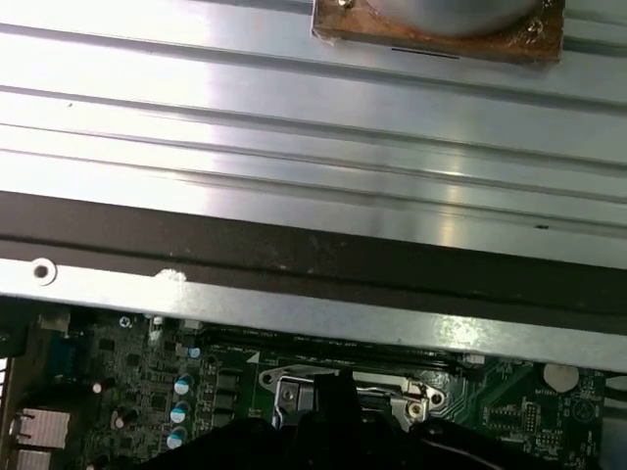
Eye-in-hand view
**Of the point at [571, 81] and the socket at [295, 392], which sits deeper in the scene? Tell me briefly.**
The point at [571, 81] is further.

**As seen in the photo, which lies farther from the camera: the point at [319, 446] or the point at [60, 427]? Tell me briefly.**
Probably the point at [60, 427].

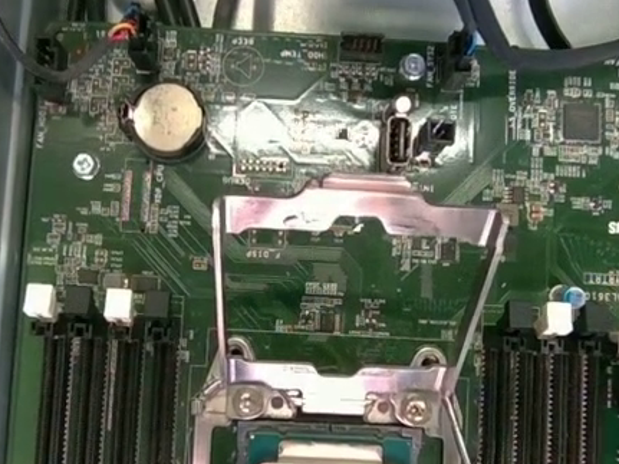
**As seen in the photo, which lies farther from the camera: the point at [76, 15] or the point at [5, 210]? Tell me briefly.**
Probably the point at [76, 15].

